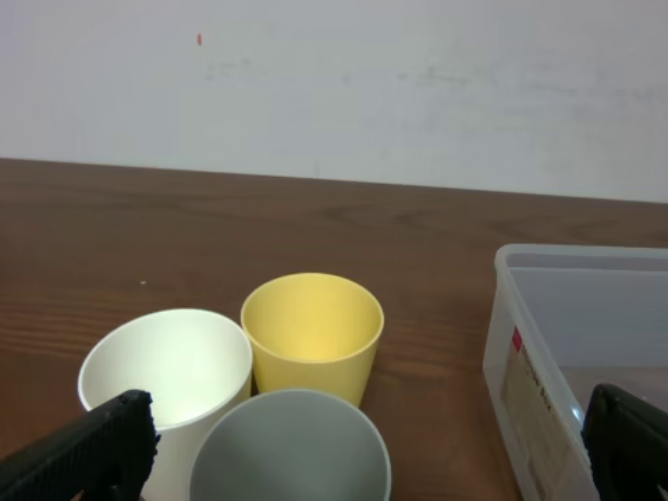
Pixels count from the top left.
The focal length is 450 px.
tool-frame move to the grey cup seen at (294, 447) (m):
left: 0.032; down: 0.110; forward: 0.083
range to the yellow cup seen at (309, 315) from gripper tips (m):
0.195
forward reach from fingertips to the white cup seen at (177, 355) (m):
0.126
sideways alignment to the white cup seen at (177, 355) (m):
left: 0.101
